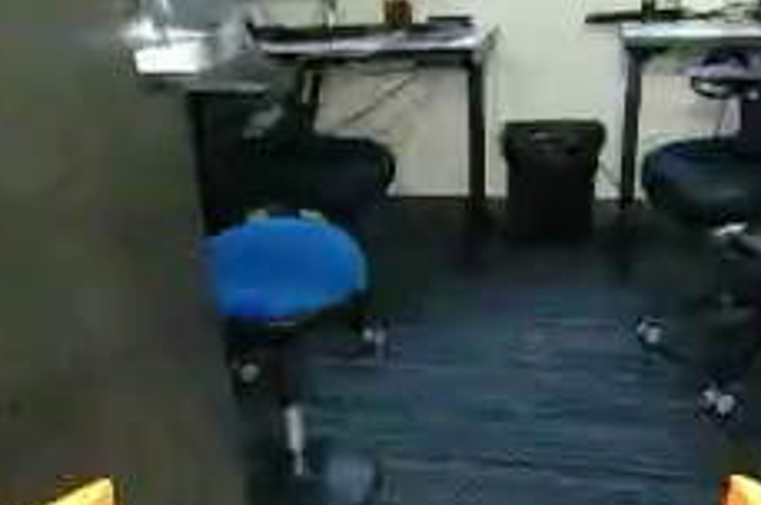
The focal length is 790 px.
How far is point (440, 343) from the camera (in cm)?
228.1
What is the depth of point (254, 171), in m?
2.113
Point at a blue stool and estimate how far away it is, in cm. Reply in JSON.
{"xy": [290, 274], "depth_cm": 135.4}
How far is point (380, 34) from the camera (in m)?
2.750
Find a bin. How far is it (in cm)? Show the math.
Position in the image: (556, 154)
Edges: (510, 181), (593, 181)
Size in the image = 593 - 510 = 83 px
Actual size ≈ 30.0 cm
Depth = focal length * actual size / size in the image = 790 * 30.0 / 83 = 285.5 cm
